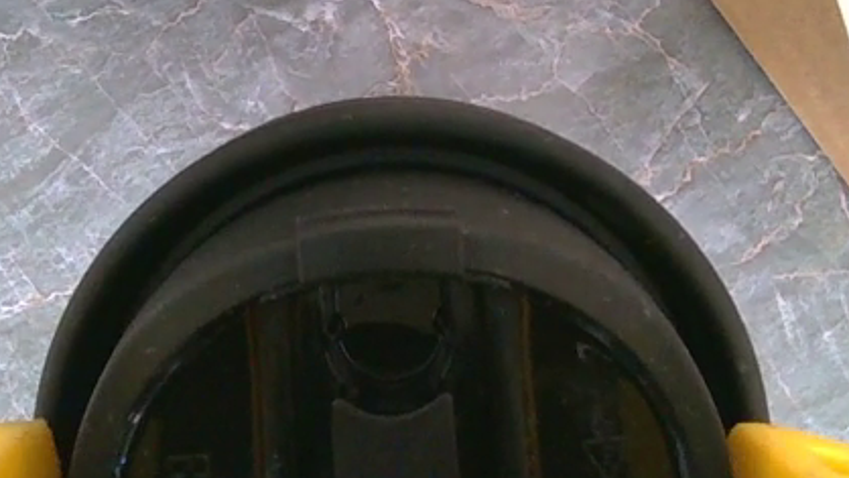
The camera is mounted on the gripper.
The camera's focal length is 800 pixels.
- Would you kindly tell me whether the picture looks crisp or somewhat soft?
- The picture looks somewhat soft, with fine details a little blurred.
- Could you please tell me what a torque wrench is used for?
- A torque wrench is used to tighten a fastener to a specific torque.
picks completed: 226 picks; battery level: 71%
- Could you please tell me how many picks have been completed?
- 226 picks have been completed.
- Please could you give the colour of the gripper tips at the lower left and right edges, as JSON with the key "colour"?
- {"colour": "yellow"}
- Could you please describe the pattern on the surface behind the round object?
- The surface has a marble-like pattern with irregular, branching veins.
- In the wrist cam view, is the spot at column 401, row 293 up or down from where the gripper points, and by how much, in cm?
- up 2.3 cm
